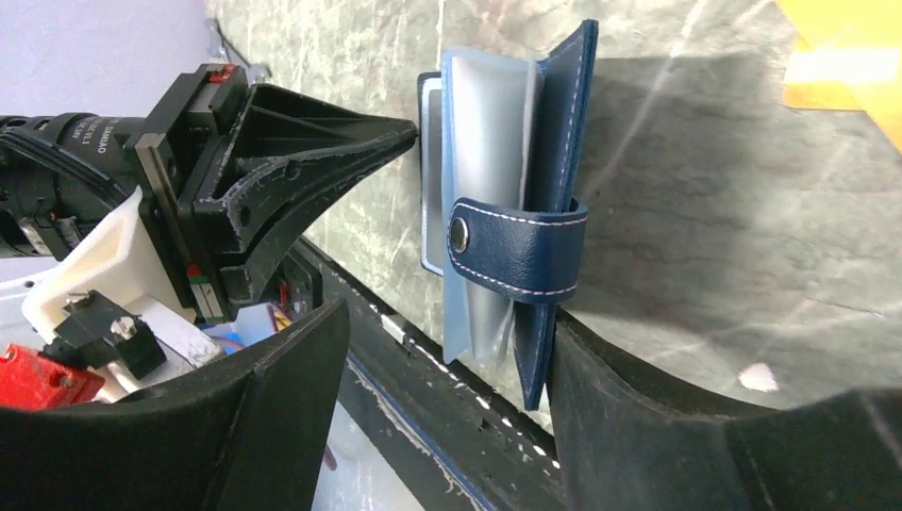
- Hey, is the hand aimed at the card holder at pixel <512, 109> to within about 0.03 meters? Reply YES or NO.
- NO
- How far forward is the card holder at pixel <512, 109>, measured from the fingertips along where the gripper points, in m?
- 0.023 meters
